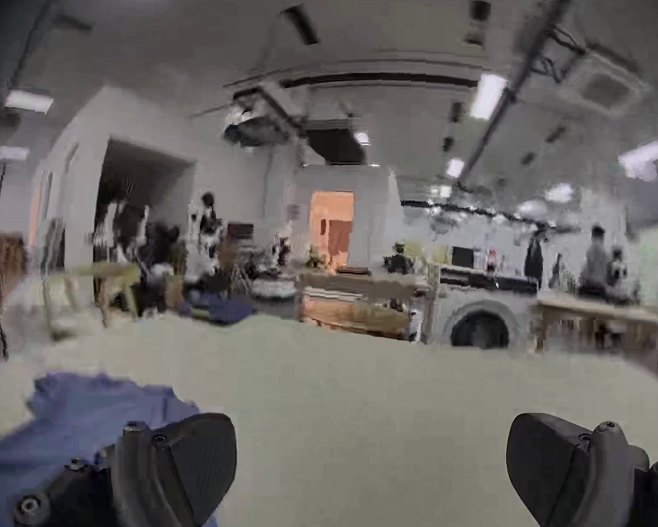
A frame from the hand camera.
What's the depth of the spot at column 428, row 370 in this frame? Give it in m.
Maybe 0.610 m.

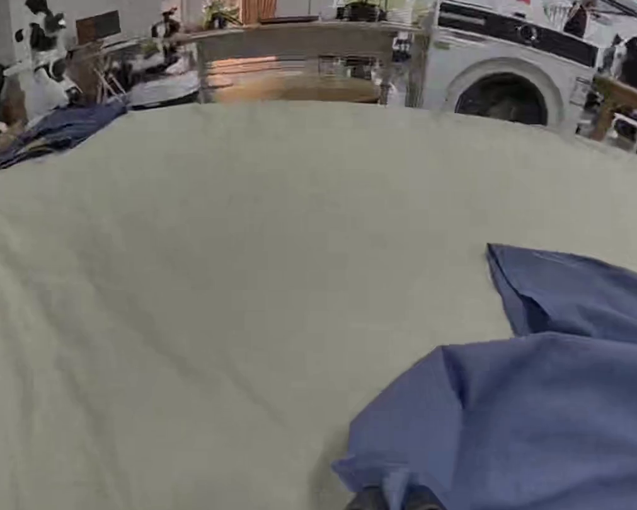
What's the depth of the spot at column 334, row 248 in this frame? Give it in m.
Maybe 0.290 m.

